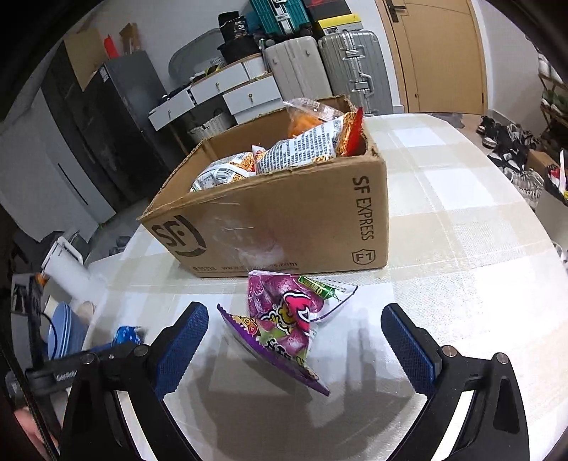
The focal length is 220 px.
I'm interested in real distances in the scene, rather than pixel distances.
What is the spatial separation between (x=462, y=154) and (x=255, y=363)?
1.340ft

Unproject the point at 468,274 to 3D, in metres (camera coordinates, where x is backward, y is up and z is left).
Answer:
(-0.151, -0.025, -0.157)

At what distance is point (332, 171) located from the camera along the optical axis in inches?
4.59

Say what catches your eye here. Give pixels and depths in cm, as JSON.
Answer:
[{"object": "orange snack bag", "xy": [304, 119], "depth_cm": 15.8}, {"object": "purple candy bag", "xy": [284, 326], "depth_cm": 13.8}, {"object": "cardboard box", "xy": [284, 227], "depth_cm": 15.7}]

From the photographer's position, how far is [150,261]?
0.321 meters

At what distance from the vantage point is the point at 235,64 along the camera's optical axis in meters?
1.038

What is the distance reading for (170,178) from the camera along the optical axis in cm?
21.3

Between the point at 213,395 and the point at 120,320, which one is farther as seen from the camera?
the point at 120,320

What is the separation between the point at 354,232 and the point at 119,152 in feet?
8.301

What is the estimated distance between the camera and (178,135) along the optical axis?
1580 mm

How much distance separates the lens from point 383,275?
183 millimetres

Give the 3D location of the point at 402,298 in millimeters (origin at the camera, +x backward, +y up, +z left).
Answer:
(-163, -43, -90)

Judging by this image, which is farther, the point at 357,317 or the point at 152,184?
the point at 152,184

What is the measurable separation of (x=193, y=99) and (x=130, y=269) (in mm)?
1518

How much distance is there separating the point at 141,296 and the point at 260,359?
0.232 meters

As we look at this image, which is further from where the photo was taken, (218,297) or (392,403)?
(218,297)

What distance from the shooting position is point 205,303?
0.222 m

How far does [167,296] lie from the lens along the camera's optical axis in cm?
24.8
